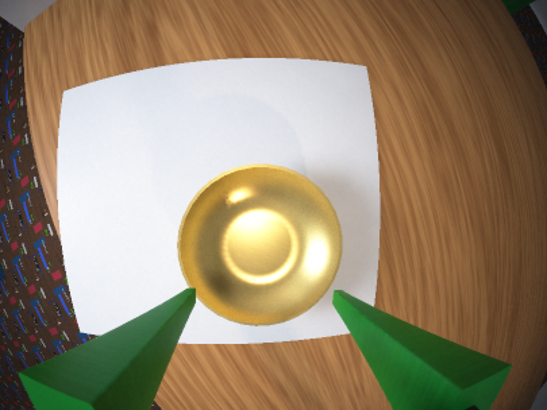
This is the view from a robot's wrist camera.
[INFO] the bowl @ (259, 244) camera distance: 0.249 m
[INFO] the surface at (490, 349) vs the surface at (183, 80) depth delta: 0.075 m
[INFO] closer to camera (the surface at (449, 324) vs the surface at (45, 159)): The surface at (45, 159)
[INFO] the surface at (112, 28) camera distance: 0.227 m
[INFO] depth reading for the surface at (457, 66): 0.280 m
